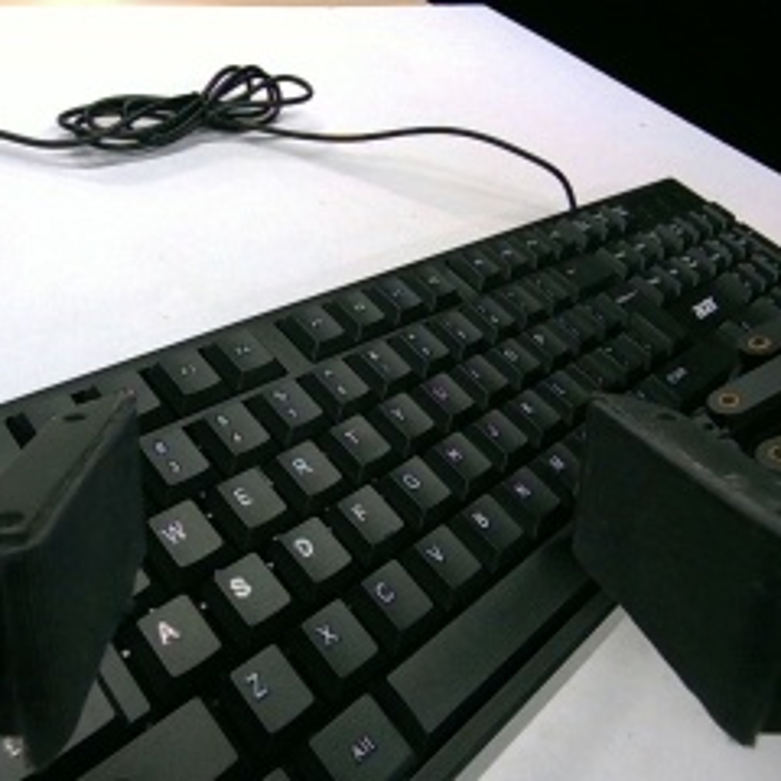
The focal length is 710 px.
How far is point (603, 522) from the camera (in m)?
0.095
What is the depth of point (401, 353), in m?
0.225
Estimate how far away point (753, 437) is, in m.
0.194
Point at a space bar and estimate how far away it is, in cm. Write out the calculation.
Position in the image: (437, 681)
Edge pixels: (468, 612), (510, 661)
Span in the image = √((510 - 468)² + (661 - 612)²) = 65 px
Real span ≈ 1.4 cm
Depth = focal length · real span / span in the image = 710 · 1.4 / 65 = 15.3 cm
